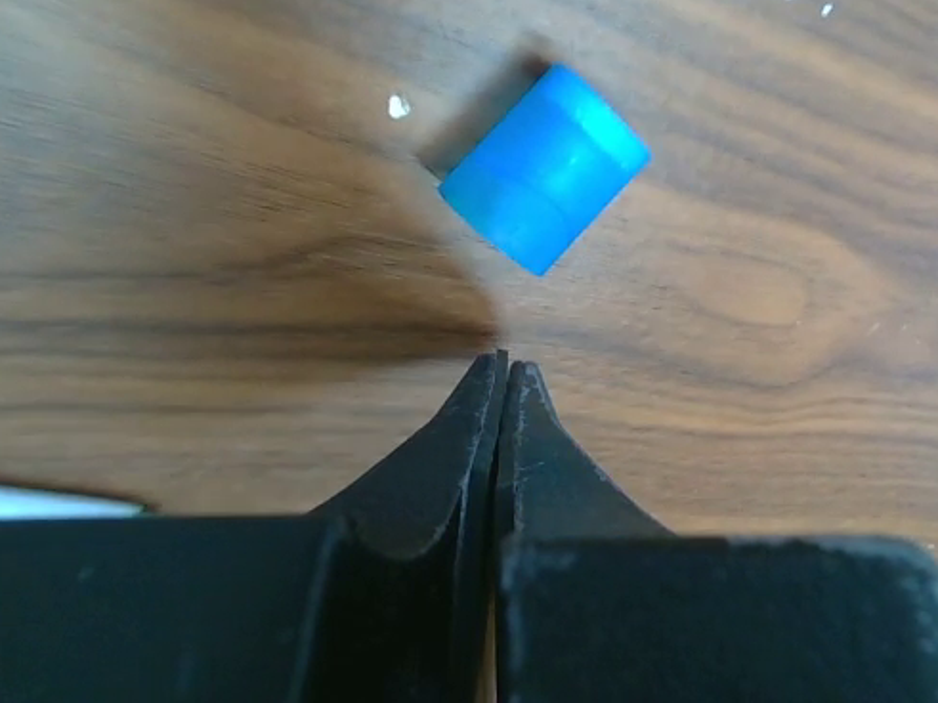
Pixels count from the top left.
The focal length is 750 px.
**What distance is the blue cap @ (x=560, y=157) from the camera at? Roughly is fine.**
12 cm

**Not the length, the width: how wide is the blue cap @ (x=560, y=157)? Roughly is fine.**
3 cm

